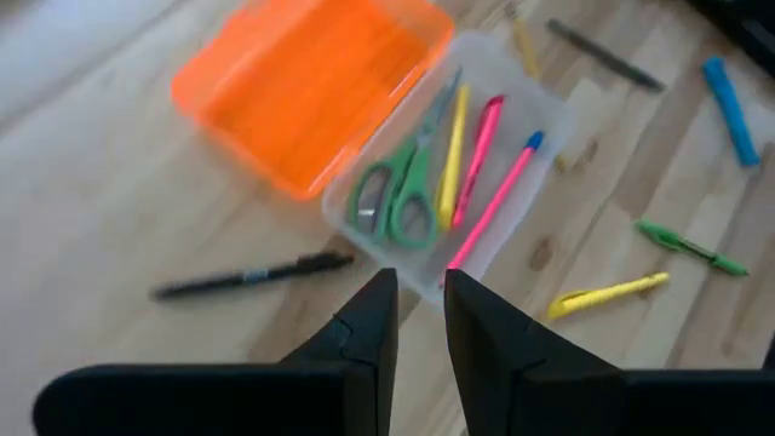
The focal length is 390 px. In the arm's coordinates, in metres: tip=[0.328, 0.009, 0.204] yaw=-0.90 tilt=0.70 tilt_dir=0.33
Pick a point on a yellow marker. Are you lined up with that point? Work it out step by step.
Yellow marker: pixel (579, 300)
Spot straight below the gripper: (333, 324)
Offset right in the picture ≈ 0.213 m
Offset up in the picture ≈ 0.021 m
Picture right, in the arm's axes = (cos(yaw), sin(yaw)) = (cos(-0.90), sin(-0.90)) = (0.622, -0.783)
Picture up, in the arm's axes = (-sin(yaw), cos(yaw)) = (0.783, 0.622)
Move = offset right · picture right + offset up · picture up = 0.213 · (0.622, -0.783) + 0.021 · (0.783, 0.622) = (0.149, -0.154) m
Target = tip + move = (0.328, 0.009) + (0.149, -0.154) = (0.477, -0.145) m
Length of the move = √(0.149² + (-0.154)²) = 0.214 m
Lined up (within 0.02 m)? 0.214 ≥ 0.02, so no
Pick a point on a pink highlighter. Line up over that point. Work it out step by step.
Pink highlighter: pixel (491, 114)
Spot straight below the gripper: (333, 324)
Offset right in the picture ≈ 0.133 m
Offset up in the picture ≈ 0.187 m
Picture right, in the arm's axes = (cos(yaw), sin(yaw)) = (cos(-0.90), sin(-0.90)) = (0.622, -0.783)
Picture up, in the arm's axes = (-sin(yaw), cos(yaw)) = (0.783, 0.622)
Move = offset right · picture right + offset up · picture up = 0.133 · (0.622, -0.783) + 0.187 · (0.783, 0.622) = (0.229, 0.012) m
Target = tip + move = (0.328, 0.009) + (0.229, 0.012) = (0.557, 0.021) m
Length of the move = √(0.229² + 0.012²) = 0.229 m
Lined up already (within 0.02 m)? 0.229 ≥ 0.02, so no
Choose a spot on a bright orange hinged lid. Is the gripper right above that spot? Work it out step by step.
Bright orange hinged lid: pixel (310, 66)
Spot straight below the gripper: (333, 324)
Offset right in the picture ≈ -0.031 m
Offset up in the picture ≈ 0.216 m
Picture right, in the arm's axes = (cos(yaw), sin(yaw)) = (cos(-0.90), sin(-0.90)) = (0.622, -0.783)
Picture up, in the arm's axes = (-sin(yaw), cos(yaw)) = (0.783, 0.622)
Move = offset right · picture right + offset up · picture up = -0.031 · (0.622, -0.783) + 0.216 · (0.783, 0.622) = (0.150, 0.159) m
Target = tip + move = (0.328, 0.009) + (0.150, 0.159) = (0.478, 0.168) m
Length of the move = √(0.150² + 0.159²) = 0.219 m
Lined up (within 0.02 m)? 0.219 ≥ 0.02, so no
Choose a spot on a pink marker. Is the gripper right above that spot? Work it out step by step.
Pink marker: pixel (534, 143)
Spot straight below the gripper: (333, 324)
Offset right in the picture ≈ 0.178 m
Offset up in the picture ≈ 0.165 m
Picture right, in the arm's axes = (cos(yaw), sin(yaw)) = (cos(-0.90), sin(-0.90)) = (0.622, -0.783)
Picture up, in the arm's axes = (-sin(yaw), cos(yaw)) = (0.783, 0.622)
Move = offset right · picture right + offset up · picture up = 0.178 · (0.622, -0.783) + 0.165 · (0.783, 0.622) = (0.240, -0.037) m
Target = tip + move = (0.328, 0.009) + (0.240, -0.037) = (0.568, -0.028) m
Length of the move = √(0.240² + (-0.037)²) = 0.243 m
Lined up (within 0.02 m)? 0.243 ≥ 0.02, so no
